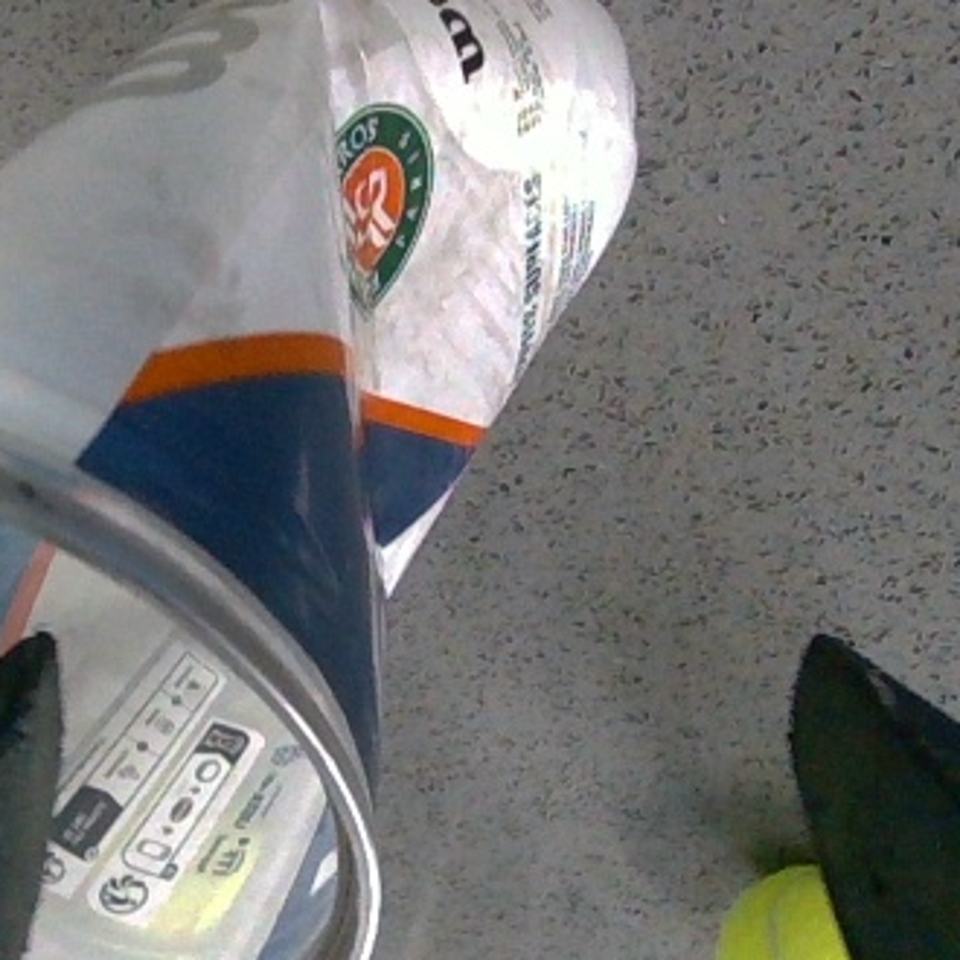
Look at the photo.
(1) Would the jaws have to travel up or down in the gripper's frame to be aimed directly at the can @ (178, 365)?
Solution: up
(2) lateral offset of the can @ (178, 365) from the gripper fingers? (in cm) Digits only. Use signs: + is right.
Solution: -2.0
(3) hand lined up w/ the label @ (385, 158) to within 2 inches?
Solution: yes
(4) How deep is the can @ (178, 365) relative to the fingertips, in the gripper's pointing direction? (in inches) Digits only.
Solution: 0.4
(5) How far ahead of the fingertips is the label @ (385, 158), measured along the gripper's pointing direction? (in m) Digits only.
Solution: 0.078
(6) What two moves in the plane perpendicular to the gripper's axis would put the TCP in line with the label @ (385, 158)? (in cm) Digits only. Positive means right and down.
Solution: 0.1, -2.3
